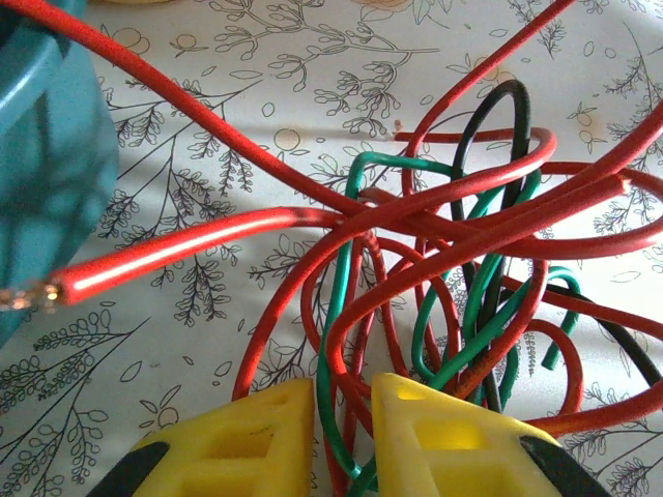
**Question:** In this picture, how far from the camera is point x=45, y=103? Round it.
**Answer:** Approximately 3 inches.

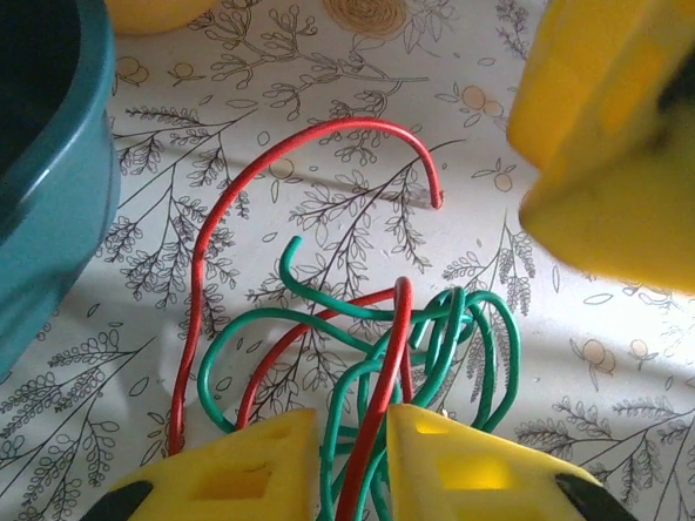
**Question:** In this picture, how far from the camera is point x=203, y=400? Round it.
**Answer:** Approximately 5 inches.

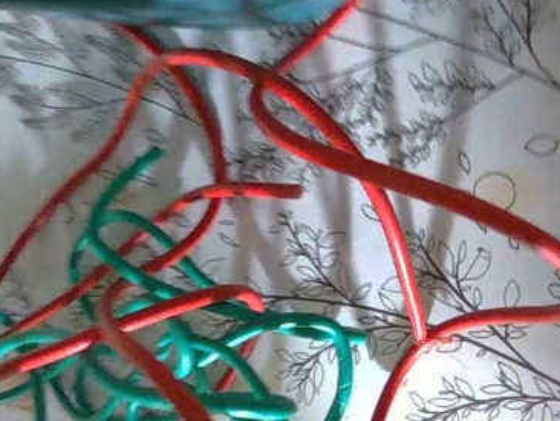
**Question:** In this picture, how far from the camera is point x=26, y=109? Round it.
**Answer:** Approximately 7 inches.

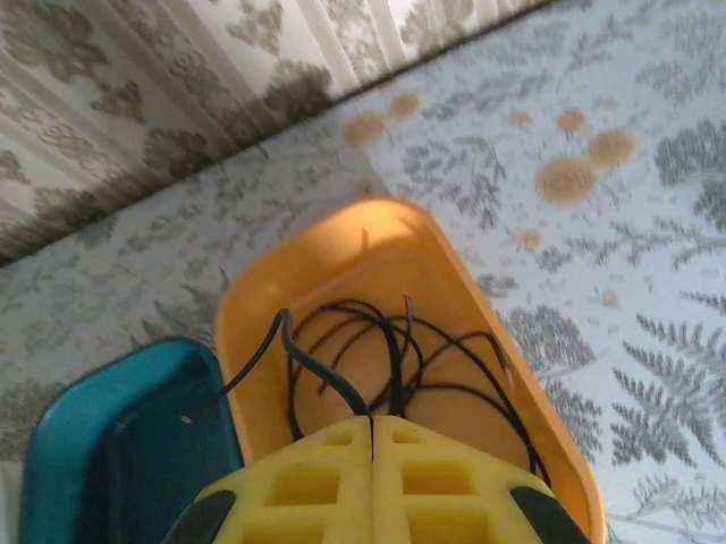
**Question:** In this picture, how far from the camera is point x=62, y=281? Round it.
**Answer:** Approximately 18 inches.

